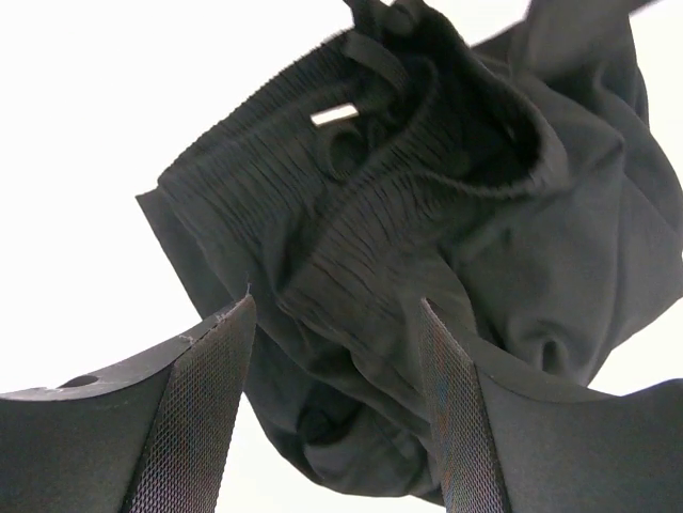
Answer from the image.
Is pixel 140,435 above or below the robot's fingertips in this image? below
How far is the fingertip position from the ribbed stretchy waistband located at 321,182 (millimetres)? approx 68 mm
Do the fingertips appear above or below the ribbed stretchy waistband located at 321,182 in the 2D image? below
